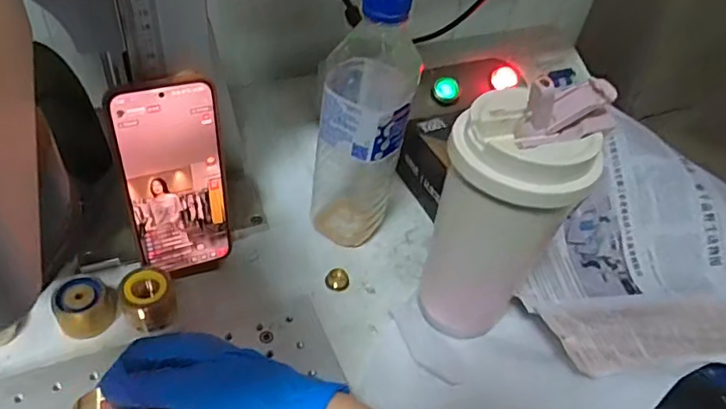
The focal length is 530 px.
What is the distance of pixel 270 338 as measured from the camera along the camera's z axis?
0.401 metres

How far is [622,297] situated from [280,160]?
0.347 m

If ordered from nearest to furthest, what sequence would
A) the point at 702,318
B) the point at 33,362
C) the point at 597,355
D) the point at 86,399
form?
the point at 86,399 < the point at 33,362 < the point at 597,355 < the point at 702,318

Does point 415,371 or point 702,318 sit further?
point 702,318

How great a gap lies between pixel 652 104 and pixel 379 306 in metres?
1.013

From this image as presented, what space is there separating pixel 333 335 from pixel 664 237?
31.4 centimetres

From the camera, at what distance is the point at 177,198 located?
1.307 ft

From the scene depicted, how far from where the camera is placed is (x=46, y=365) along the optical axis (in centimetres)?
36.1

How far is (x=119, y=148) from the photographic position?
35.7cm

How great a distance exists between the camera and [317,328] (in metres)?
0.415

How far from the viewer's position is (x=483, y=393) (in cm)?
39.0

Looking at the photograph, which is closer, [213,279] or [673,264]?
[213,279]

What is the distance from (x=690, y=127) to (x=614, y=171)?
0.769 meters

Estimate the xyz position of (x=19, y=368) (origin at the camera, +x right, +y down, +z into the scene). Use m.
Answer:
(-0.250, 0.119, 0.354)

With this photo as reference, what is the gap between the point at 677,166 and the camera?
532 mm

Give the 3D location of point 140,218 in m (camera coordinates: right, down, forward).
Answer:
(-0.171, 0.011, 0.391)

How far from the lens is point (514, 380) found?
0.397m

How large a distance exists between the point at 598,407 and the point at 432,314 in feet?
0.427

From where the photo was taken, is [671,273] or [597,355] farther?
[671,273]

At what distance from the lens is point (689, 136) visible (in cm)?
116.6

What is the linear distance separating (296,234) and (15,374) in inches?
9.86

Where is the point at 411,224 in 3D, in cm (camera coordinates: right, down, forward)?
(4.6, 2.0, 52.4)

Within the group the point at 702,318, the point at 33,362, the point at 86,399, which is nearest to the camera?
the point at 86,399
